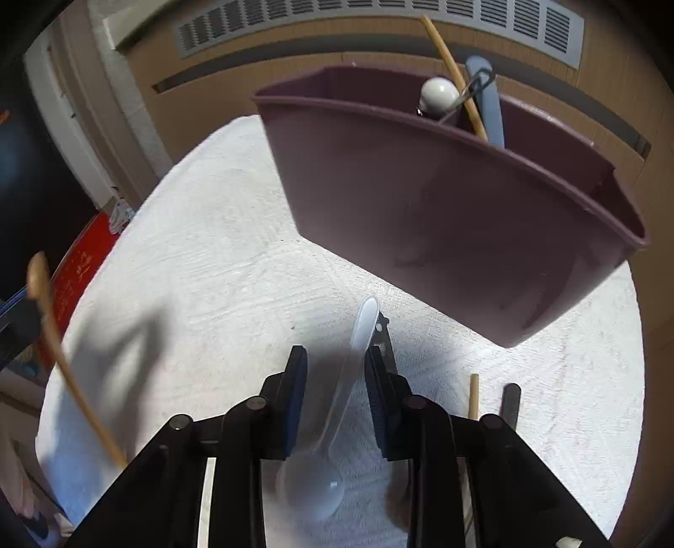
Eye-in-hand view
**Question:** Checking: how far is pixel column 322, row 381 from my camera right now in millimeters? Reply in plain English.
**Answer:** 131 mm or so.

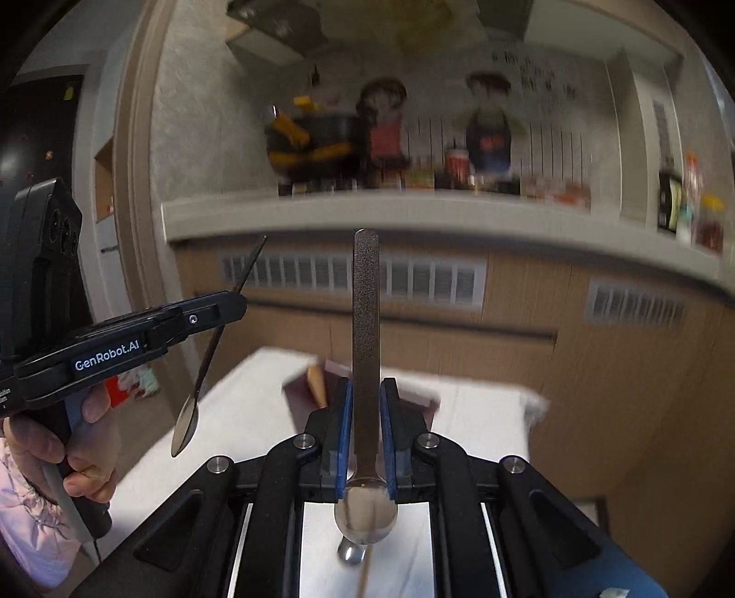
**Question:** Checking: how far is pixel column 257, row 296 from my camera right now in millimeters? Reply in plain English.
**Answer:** 614 mm or so.

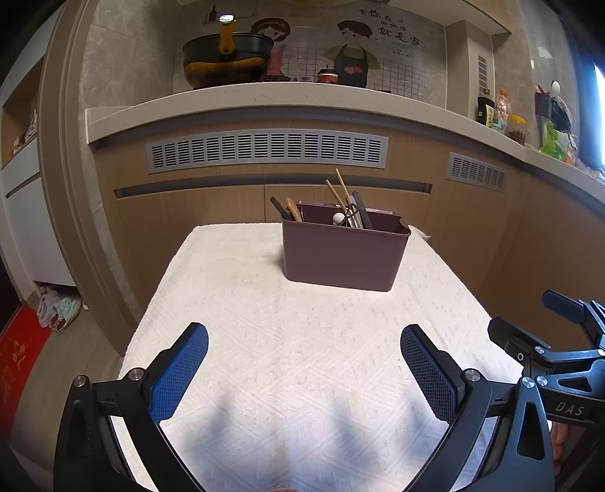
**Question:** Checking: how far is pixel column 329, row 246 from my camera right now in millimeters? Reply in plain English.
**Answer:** 329 mm or so.

